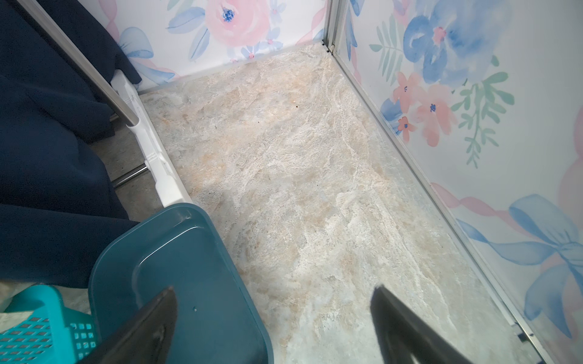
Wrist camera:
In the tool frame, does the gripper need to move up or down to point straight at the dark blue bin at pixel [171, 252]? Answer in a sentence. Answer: In the gripper's frame, the vertical direction toward the dark blue bin at pixel [171, 252] is down.
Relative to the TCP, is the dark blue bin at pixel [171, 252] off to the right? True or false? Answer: false
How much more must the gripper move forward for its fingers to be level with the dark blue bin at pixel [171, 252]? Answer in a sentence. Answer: Projected onto the approach axis, the distance from the fingertips to the dark blue bin at pixel [171, 252] comes to 179 mm.
